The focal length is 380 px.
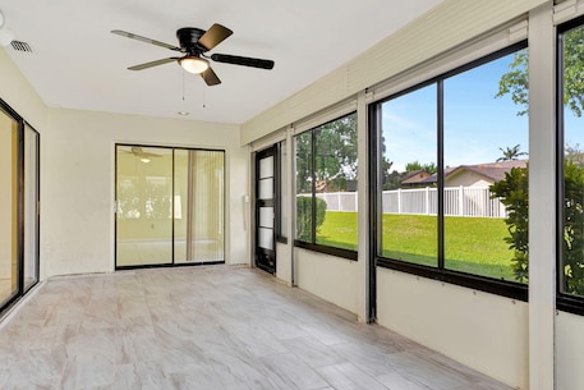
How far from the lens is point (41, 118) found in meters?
6.23

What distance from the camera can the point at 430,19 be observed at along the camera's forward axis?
127 inches

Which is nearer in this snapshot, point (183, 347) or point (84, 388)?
point (84, 388)

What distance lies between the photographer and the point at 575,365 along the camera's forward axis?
2256 millimetres

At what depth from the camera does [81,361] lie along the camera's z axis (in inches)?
123

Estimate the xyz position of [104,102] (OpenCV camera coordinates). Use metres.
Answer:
(-3.08, -1.51, 6.34)

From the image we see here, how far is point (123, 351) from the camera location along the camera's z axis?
335 cm

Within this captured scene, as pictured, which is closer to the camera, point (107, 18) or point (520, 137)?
point (520, 137)

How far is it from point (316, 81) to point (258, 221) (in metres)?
3.46

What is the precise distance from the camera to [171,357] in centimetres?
320

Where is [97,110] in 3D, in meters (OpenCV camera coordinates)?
(-3.45, -1.50, 6.87)

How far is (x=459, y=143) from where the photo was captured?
10.7 feet

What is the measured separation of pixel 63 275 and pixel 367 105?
5.86 meters

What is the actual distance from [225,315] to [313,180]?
2.24 metres

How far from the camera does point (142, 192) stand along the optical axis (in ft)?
24.4

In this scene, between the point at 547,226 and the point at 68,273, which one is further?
the point at 68,273

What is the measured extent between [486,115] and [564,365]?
1839mm

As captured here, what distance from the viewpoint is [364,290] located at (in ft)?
13.5

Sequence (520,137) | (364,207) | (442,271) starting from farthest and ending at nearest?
1. (364,207)
2. (442,271)
3. (520,137)

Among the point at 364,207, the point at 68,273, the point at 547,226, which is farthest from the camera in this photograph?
the point at 68,273

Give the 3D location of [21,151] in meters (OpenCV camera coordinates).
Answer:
(-3.65, -0.58, 5.21)

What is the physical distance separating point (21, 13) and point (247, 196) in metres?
5.06

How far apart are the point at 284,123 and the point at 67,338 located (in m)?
4.01
